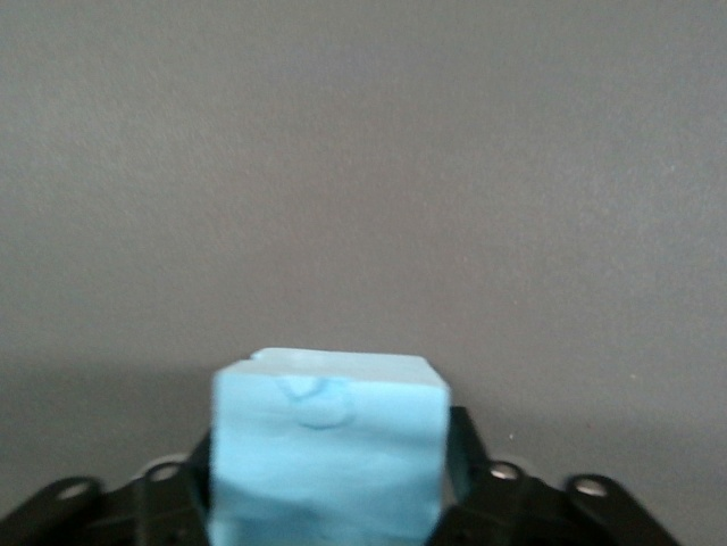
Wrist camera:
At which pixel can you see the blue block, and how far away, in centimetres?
(x=331, y=449), 12.0 cm

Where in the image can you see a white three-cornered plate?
I don't see any white three-cornered plate in this image.

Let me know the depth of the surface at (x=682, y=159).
Estimated at 17.6 cm.

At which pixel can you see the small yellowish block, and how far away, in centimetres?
I don't see the small yellowish block anywhere in the frame.

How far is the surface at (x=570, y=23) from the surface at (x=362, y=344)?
Looks like 15.5 cm.

